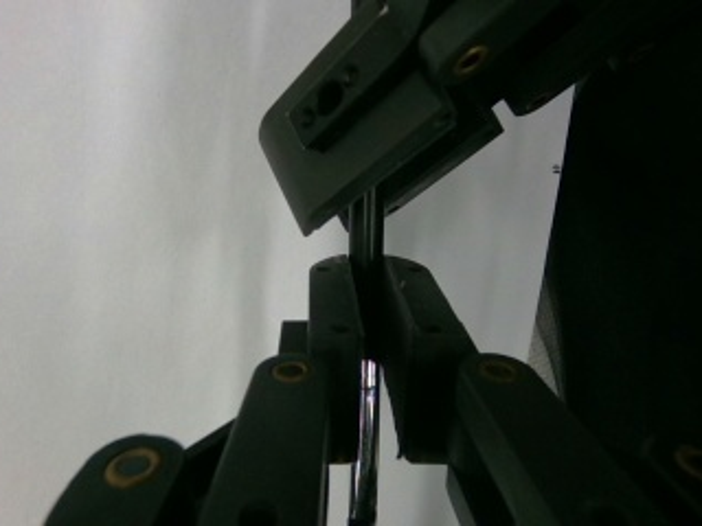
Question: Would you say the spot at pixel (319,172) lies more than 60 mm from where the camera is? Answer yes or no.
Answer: Yes

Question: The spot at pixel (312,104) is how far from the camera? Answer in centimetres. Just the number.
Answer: 9.1

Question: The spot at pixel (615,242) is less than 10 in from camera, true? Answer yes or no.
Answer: Yes

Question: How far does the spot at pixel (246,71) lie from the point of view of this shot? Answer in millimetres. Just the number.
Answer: 150

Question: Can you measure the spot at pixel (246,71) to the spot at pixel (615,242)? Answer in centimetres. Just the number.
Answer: 16.0

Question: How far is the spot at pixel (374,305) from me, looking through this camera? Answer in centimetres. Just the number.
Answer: 9.5

